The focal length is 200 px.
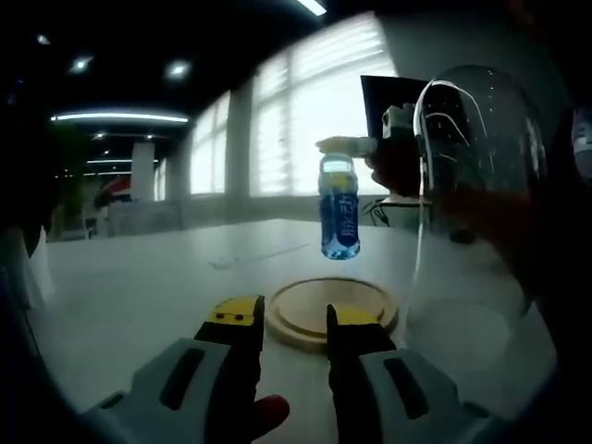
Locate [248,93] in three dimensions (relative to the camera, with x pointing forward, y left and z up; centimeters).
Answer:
(243.4, 77.5, 178.9)

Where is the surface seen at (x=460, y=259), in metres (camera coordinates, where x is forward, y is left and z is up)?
(0.356, -0.397, -0.112)

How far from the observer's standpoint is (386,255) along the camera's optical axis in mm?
462

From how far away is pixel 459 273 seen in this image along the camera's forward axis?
0.28 m

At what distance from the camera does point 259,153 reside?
89.93 inches

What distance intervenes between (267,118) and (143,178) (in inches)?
153.01

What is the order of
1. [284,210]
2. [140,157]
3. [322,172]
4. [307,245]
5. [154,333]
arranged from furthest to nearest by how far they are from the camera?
[140,157]
[284,210]
[307,245]
[322,172]
[154,333]

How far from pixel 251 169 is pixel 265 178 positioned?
331mm

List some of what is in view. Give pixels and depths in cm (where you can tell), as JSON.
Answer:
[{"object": "Mizone bottle", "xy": [339, 207], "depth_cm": 32.0}, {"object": "glass cover", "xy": [476, 176]}]

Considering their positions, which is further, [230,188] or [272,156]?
[230,188]

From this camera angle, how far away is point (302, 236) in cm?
76.8

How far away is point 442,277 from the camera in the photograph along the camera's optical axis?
284 mm

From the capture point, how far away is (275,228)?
3.166 feet

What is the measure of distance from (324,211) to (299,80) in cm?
208.4

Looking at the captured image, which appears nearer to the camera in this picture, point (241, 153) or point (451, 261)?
point (451, 261)

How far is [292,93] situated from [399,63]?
1.20 m

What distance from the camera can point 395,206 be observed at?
30.46 inches

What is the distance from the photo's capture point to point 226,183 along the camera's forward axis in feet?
9.34
